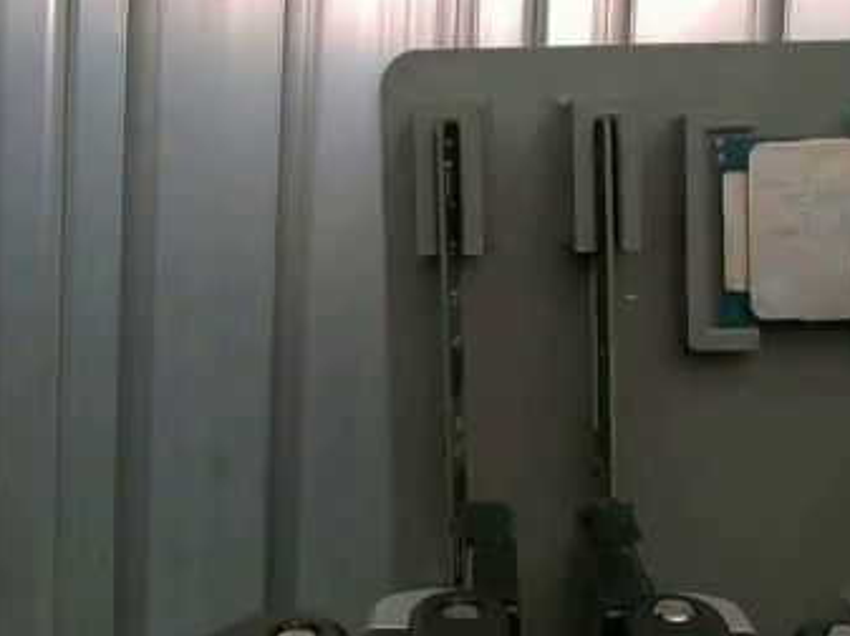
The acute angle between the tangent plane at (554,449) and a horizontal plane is 2°.
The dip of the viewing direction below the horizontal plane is 82°.
